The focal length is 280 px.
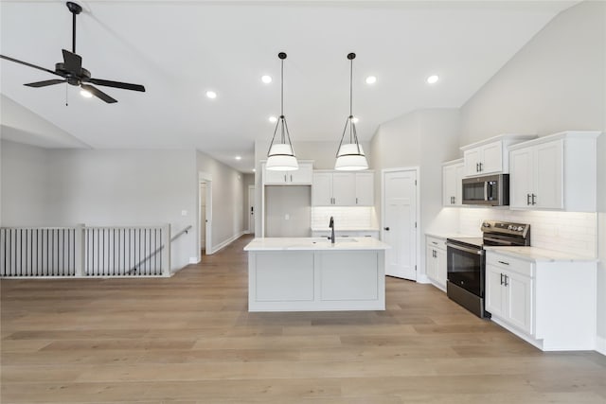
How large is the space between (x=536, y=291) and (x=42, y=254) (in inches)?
351

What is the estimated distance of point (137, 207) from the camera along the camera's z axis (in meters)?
6.61

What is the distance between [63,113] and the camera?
5035 millimetres

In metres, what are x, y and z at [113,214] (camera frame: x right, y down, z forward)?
(-4.53, 0.29, 6.61)

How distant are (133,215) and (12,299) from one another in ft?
9.03

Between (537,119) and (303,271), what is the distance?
3.49 m

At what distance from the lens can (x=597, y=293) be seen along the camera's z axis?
2.71m

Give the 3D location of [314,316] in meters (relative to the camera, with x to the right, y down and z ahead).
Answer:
(0.15, 1.45, 3.49)

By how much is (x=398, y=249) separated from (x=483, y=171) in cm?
210

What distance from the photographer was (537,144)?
3.01m

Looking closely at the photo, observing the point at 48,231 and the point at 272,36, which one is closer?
the point at 272,36

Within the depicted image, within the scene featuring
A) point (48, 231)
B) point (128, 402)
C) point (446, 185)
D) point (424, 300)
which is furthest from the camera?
point (48, 231)

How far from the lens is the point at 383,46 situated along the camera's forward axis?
3.54 m

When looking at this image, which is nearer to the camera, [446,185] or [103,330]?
[103,330]

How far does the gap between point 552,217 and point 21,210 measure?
9.25 m

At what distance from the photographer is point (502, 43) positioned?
11.7 ft

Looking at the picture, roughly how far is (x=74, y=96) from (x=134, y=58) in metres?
1.78

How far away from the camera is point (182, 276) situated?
5.42m

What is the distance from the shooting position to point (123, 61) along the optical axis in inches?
148

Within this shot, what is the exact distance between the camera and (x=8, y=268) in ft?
17.8

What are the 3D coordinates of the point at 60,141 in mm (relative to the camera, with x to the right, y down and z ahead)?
(-5035, -1256, 5734)

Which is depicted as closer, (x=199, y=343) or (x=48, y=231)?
(x=199, y=343)

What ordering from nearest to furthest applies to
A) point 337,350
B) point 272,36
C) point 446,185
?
point 337,350 < point 272,36 < point 446,185
